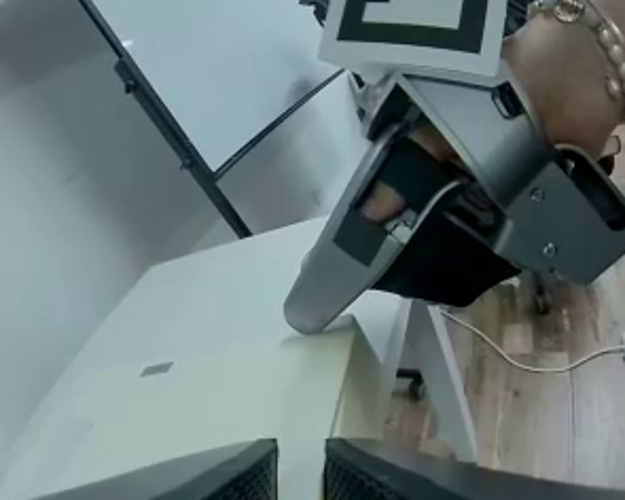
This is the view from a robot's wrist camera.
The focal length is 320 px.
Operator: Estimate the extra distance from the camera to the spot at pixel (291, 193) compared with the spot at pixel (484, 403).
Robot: The gap is 0.632m.
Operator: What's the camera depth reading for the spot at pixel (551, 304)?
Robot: Around 0.936m.
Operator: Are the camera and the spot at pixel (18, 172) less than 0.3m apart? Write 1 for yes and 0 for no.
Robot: 0
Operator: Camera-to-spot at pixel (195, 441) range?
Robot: Its depth is about 0.136m.
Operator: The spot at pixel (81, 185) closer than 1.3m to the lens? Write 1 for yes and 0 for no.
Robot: 1
